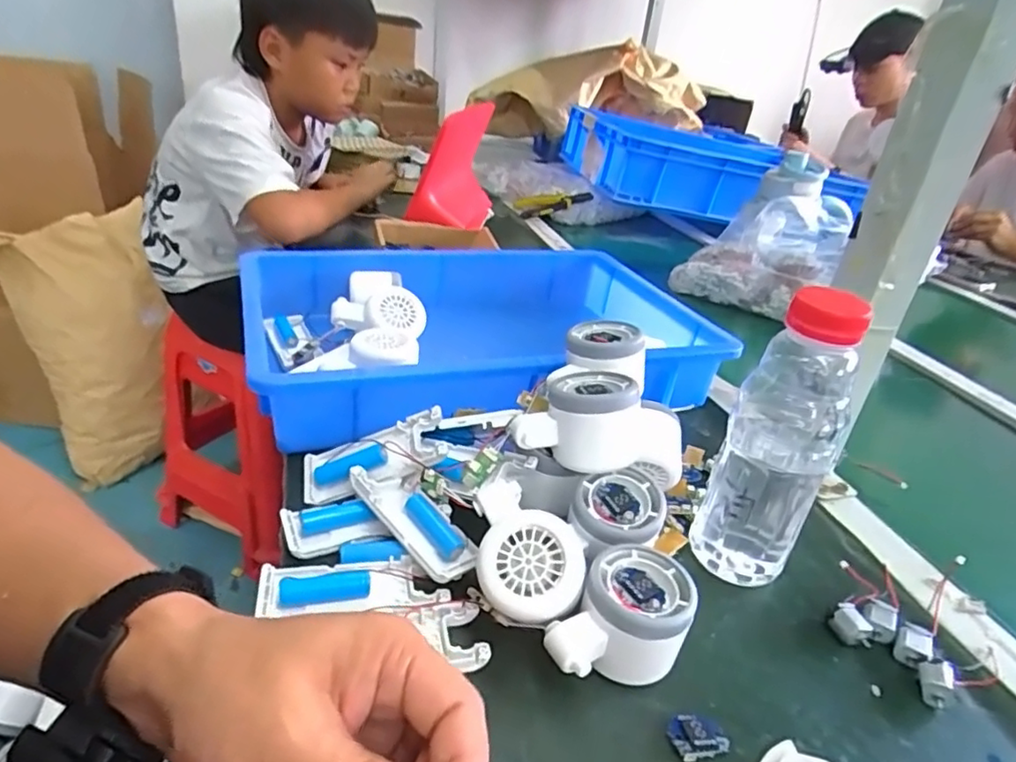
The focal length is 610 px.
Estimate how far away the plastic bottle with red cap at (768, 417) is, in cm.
38.7
